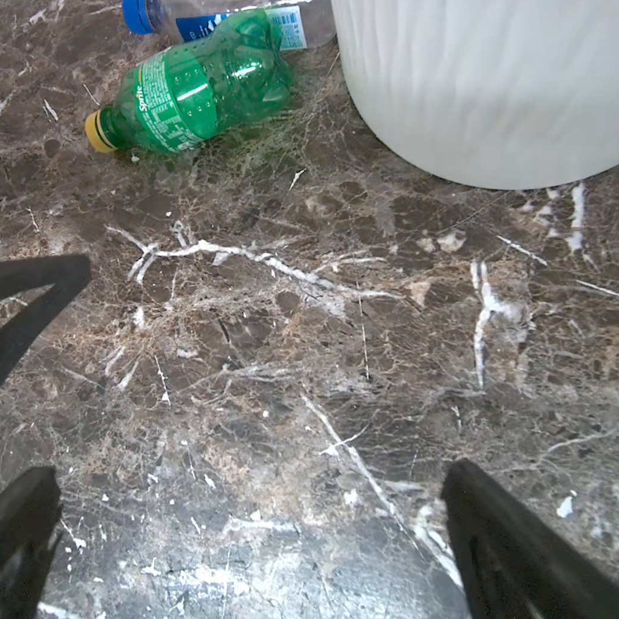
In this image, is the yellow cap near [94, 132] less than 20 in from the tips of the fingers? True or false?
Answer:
true
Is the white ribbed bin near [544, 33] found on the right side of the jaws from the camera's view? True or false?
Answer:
true
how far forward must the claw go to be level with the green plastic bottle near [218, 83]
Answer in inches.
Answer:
8
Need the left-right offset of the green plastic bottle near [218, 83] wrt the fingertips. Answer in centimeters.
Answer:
left: 2
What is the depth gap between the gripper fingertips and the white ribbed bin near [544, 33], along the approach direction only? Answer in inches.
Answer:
3
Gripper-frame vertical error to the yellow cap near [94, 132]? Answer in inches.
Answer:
up: 1
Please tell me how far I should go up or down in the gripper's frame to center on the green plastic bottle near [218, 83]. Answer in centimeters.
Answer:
up: 7
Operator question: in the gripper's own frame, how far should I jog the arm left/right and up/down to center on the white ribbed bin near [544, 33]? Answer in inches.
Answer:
right: 4 / up: 4
